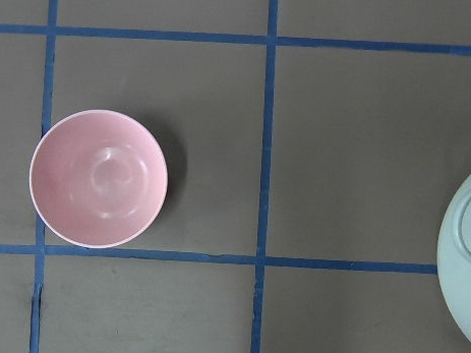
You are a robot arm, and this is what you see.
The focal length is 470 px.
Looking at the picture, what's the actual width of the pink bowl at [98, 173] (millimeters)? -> It measures about 133mm.
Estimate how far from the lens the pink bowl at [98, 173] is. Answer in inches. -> Approximately 20.0in.
